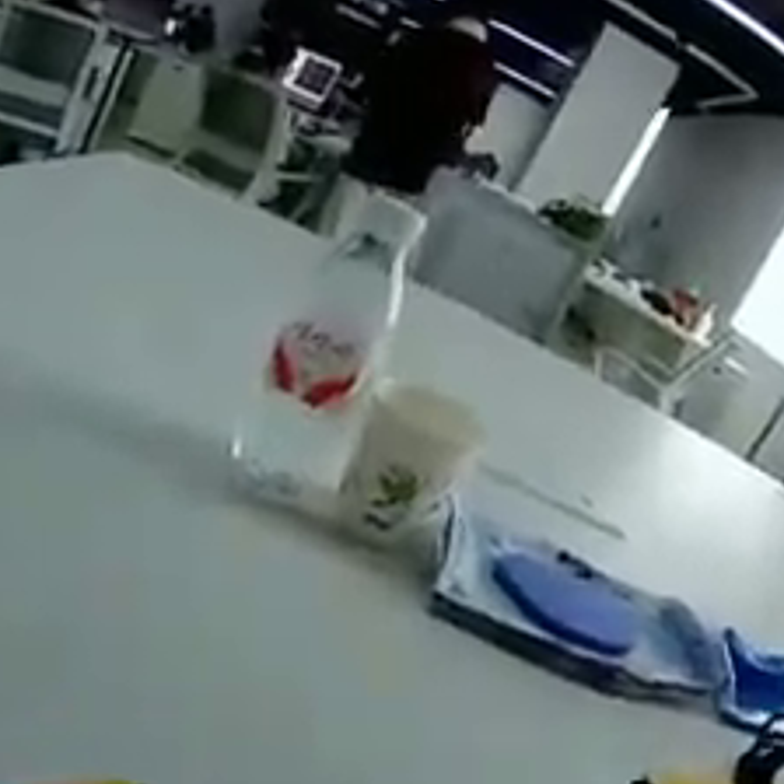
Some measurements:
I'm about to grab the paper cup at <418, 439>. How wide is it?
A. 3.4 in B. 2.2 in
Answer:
B
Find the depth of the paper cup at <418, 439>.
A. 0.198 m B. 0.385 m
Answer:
B
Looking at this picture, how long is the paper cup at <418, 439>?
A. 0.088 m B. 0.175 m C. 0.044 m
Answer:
A
